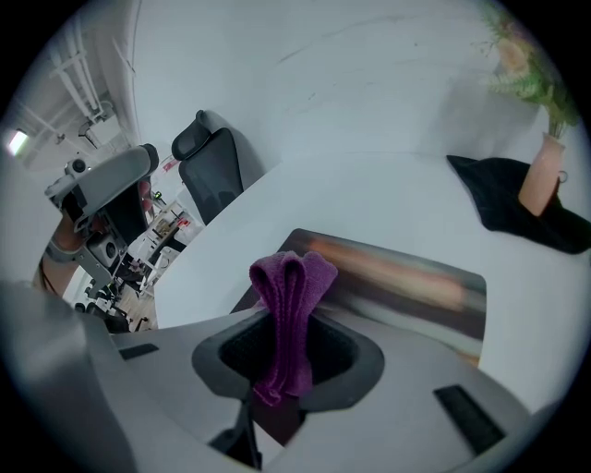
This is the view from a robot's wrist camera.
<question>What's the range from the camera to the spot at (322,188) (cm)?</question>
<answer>Approximately 27 centimetres</answer>
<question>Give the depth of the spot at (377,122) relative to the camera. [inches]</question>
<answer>Approximately 10 inches</answer>
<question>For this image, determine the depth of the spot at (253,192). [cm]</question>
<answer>Approximately 39 centimetres</answer>
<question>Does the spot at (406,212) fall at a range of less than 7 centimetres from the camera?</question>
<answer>Nope</answer>
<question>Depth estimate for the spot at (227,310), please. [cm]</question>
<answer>Approximately 15 centimetres</answer>
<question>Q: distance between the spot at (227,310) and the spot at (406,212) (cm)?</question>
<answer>Approximately 27 centimetres</answer>
